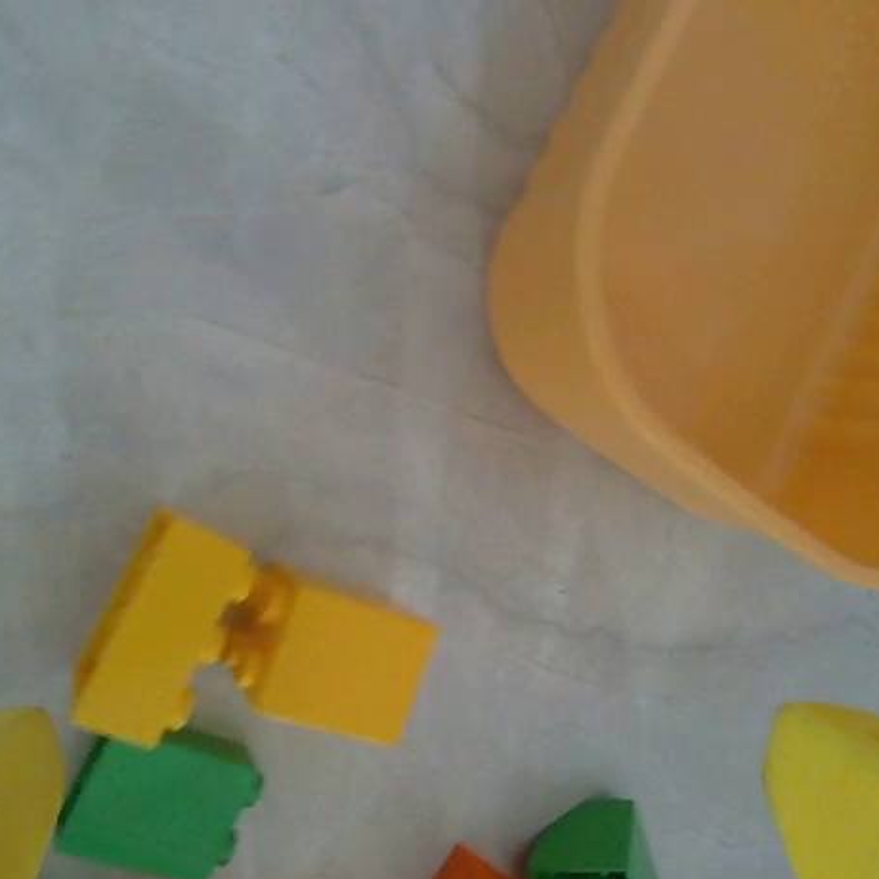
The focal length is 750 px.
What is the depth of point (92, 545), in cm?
18.5
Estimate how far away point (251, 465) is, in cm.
19.9
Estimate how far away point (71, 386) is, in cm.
18.1
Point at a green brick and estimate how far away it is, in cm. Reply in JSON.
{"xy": [165, 803], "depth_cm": 18.0}
